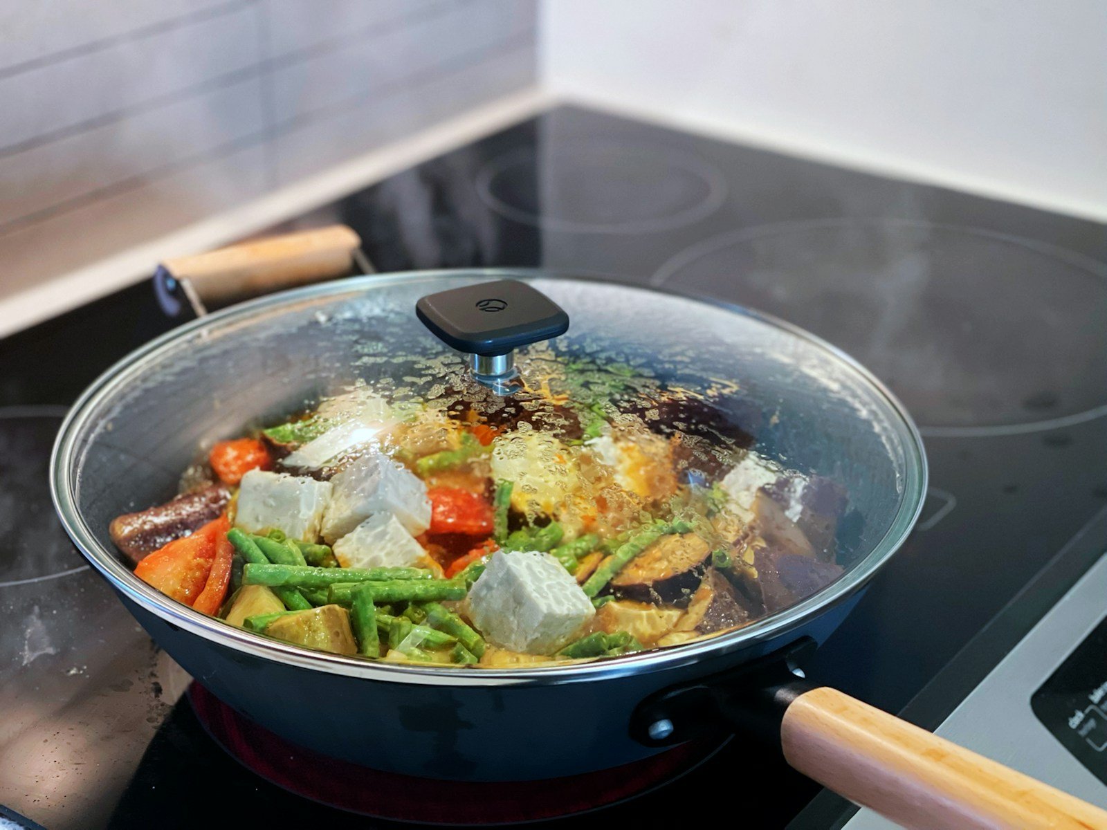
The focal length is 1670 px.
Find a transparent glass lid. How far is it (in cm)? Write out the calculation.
Location: (560, 444)
Endpoints: (95, 391), (919, 484)
Size in the image = sqrt((919 - 95)**2 + (484 - 391)**2) = 829 px
Physical size ~ 27.1 cm
Distance from the camera = focal length * physical size / size in the image = 1670 * 27.1 / 829 = 54.6 cm
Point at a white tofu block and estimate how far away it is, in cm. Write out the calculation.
Location: (528, 602)
Endpoints: (472, 589), (589, 619)
Size in the image = sqrt((589 - 472)**2 + (619 - 589)**2) = 121 px
Physical size ~ 3.6 cm
Distance from the camera = focal length * physical size / size in the image = 1670 * 3.6 / 121 = 49.7 cm
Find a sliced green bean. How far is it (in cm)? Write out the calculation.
Location: (326, 575)
Endpoints: (243, 575), (429, 575)
Size in the image = 429 - 243 = 186 px
Physical size ~ 5.8 cm
Distance from the camera = focal length * physical size / size in the image = 1670 * 5.8 / 186 = 52.1 cm
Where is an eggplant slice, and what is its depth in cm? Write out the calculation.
Location: (167, 521)
Endpoints: (115, 543), (230, 494)
Size in the image = sqrt((230 - 115)**2 + (543 - 494)**2) = 125 px
Physical size ~ 4.3 cm
Distance from the camera = focal length * physical size / size in the image = 1670 * 4.3 / 125 = 57.4 cm
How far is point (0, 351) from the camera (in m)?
0.77
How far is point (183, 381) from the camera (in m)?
0.60
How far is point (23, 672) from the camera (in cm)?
57.3
